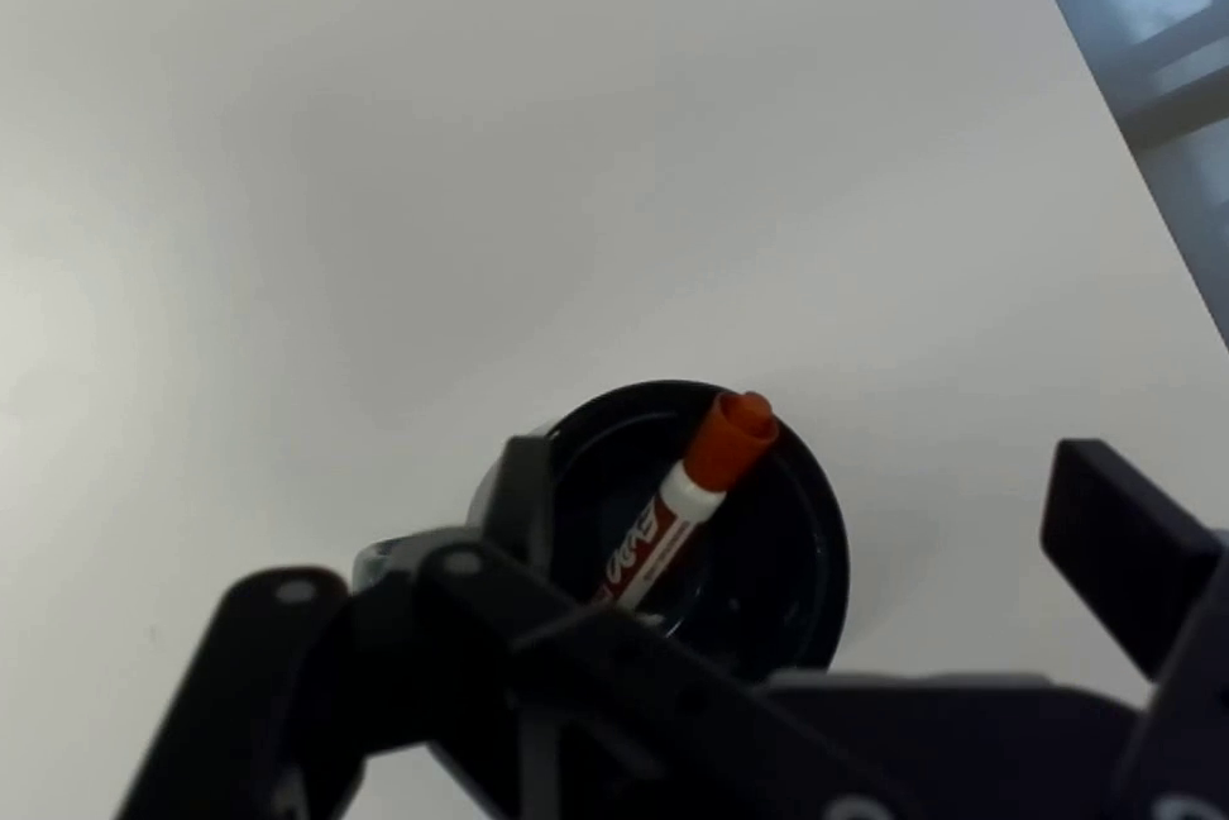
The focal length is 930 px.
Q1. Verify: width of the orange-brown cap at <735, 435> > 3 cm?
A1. Nope

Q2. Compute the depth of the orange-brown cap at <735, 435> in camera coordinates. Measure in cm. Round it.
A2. About 24 cm.

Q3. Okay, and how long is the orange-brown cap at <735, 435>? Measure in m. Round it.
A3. Roughly 0.03 m at its longest.

